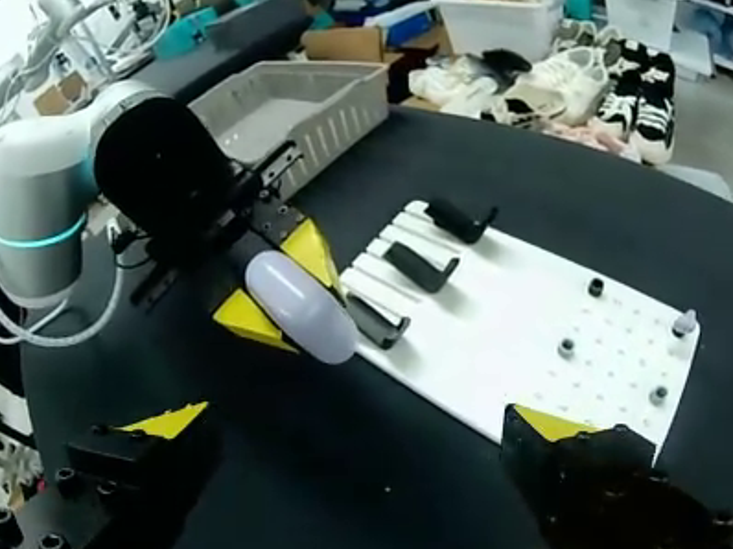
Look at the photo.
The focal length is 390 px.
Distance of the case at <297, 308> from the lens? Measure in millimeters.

143 millimeters

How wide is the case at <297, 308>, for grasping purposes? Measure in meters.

0.023 meters

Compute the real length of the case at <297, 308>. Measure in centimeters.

5.6 centimeters

